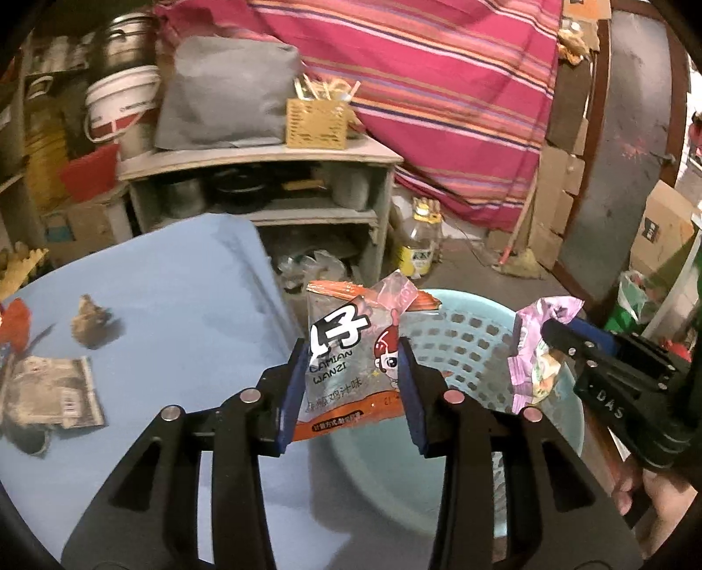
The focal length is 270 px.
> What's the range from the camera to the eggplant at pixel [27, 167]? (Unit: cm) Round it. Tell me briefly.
There isn't an eggplant in this view.
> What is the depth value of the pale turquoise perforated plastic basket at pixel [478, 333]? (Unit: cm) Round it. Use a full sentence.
The distance between the lens and the pale turquoise perforated plastic basket at pixel [478, 333] is 30 centimeters.
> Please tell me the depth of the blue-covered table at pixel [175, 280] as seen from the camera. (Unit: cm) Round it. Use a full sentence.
The distance from the camera to the blue-covered table at pixel [175, 280] comes out to 29 centimeters.
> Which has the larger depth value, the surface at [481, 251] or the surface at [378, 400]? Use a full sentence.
From the camera's viewpoint, the farther of the surface at [481, 251] and the surface at [378, 400] is the surface at [481, 251].
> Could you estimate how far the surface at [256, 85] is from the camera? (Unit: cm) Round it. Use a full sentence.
Looking through the camera, the surface at [256, 85] is about 53 centimeters away.
